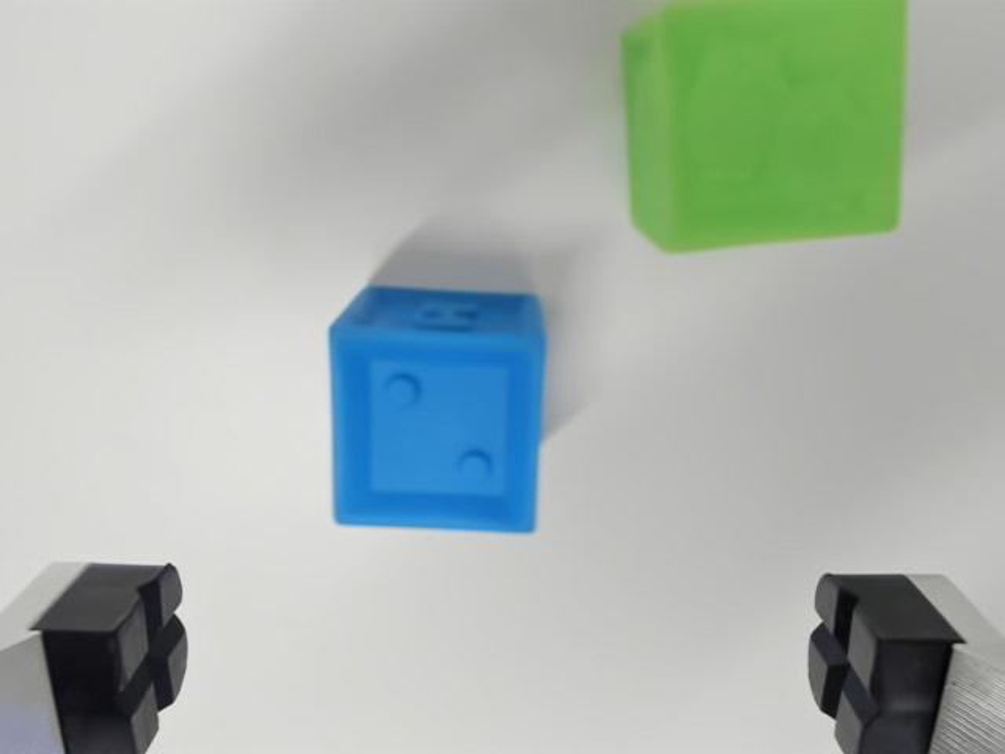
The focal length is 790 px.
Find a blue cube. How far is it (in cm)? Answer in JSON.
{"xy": [437, 369], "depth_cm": 20.1}
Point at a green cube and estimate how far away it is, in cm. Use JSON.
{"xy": [765, 102], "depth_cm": 18.0}
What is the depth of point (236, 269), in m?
0.24
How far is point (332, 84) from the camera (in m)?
0.23
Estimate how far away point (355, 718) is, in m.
0.29
